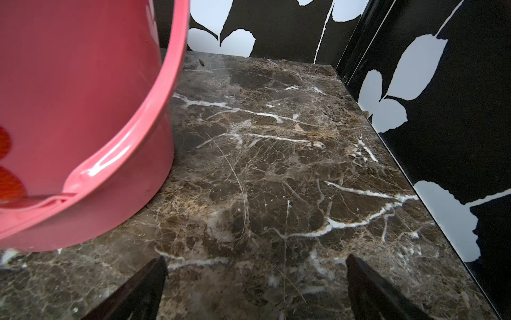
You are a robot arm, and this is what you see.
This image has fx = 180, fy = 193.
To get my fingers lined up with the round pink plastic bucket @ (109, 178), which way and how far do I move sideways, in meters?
Left 0.065 meters
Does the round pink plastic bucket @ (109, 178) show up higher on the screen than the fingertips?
Yes
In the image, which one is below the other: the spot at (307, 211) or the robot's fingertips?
The robot's fingertips
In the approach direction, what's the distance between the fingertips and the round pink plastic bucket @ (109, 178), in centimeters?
~0.6 centimeters
